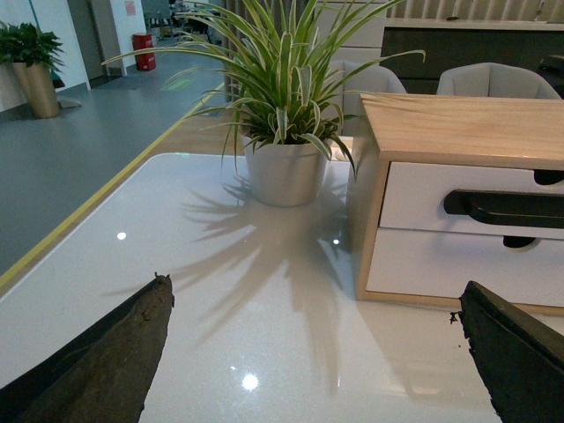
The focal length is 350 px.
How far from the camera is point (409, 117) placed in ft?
1.44

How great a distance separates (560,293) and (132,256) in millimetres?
572

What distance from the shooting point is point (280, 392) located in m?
0.35

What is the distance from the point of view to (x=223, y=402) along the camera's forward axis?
34.2 cm

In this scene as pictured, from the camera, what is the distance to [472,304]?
9.3 cm

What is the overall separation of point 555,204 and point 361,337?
0.791 ft

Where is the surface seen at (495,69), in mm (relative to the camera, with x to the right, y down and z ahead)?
(730, -503, 1188)

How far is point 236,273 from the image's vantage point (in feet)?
1.65

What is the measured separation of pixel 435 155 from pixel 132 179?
62.7 centimetres

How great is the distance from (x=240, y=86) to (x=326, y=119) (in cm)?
15.7

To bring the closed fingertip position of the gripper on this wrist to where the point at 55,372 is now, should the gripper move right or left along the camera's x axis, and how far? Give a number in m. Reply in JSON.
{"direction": "left", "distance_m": 0.050}

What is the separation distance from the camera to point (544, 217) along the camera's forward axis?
0.33m

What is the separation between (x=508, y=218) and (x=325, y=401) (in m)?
0.25

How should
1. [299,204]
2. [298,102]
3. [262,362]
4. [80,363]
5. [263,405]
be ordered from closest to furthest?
1. [80,363]
2. [263,405]
3. [262,362]
4. [298,102]
5. [299,204]

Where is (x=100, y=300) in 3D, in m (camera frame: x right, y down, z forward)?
(-0.236, 0.110, 0.457)

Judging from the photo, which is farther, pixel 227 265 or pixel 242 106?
pixel 242 106

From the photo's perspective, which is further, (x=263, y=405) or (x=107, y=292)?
(x=107, y=292)

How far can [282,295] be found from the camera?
1.530 feet

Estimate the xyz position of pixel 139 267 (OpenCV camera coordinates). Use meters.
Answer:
(-0.208, 0.075, 0.514)

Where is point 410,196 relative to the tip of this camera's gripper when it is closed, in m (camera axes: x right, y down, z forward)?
(0.123, -0.042, 0.259)

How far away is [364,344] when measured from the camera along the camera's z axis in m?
0.40

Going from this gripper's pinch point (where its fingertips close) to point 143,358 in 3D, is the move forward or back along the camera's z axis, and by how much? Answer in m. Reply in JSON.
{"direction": "back", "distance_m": 0.019}

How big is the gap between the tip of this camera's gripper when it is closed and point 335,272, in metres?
0.41

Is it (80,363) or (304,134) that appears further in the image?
(304,134)

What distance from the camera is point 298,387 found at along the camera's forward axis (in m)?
0.36

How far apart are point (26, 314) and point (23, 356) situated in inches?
2.73

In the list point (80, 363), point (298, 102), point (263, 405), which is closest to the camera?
point (80, 363)
